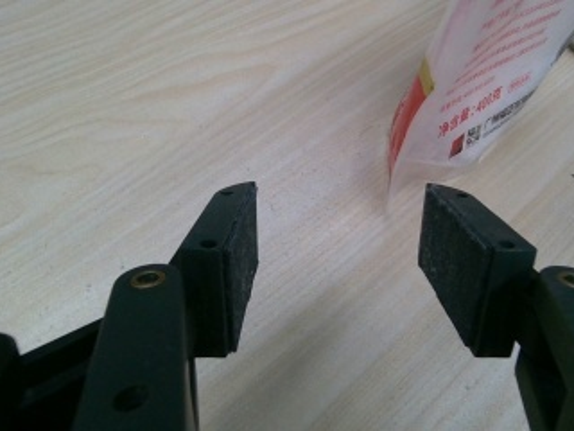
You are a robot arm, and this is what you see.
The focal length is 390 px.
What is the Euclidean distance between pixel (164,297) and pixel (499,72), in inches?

Approximately 5.3 in.

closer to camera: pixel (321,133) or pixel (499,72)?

pixel (499,72)

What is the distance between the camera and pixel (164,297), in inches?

Its depth is about 2.7 in.

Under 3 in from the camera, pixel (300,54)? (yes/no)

No.

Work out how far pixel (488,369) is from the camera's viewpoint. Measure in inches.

Looks like 5.0 in.

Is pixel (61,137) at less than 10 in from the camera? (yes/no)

Yes.

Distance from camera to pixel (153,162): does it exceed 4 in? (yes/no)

Yes.

